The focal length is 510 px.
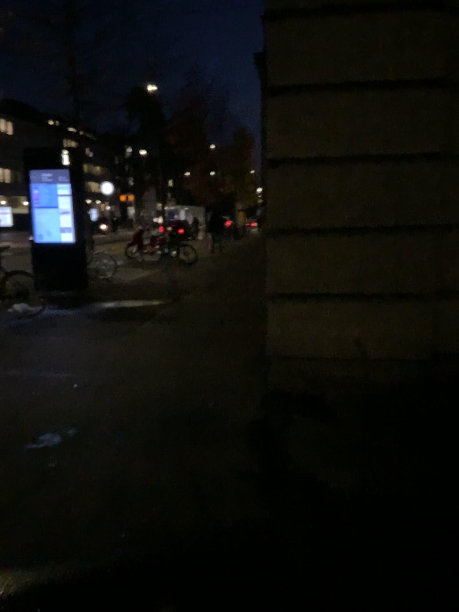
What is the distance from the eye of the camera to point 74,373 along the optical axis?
460 centimetres

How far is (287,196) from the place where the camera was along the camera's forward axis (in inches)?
151

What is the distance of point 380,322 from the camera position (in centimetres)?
393

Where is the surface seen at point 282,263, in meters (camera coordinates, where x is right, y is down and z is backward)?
(0.41, -0.28, -3.91)

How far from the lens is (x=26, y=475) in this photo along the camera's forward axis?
276 centimetres

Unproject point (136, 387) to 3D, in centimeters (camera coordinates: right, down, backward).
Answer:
(-76, 73, -423)

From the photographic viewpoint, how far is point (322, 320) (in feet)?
13.1

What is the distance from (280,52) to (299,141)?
0.63 m

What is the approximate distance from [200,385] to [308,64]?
8.59ft

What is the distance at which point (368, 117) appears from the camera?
367 centimetres

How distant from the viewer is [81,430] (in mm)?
3367

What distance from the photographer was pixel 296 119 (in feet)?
12.3

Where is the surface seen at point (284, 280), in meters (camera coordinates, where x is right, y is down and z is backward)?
(0.43, -0.15, -3.94)

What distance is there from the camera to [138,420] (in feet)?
11.6
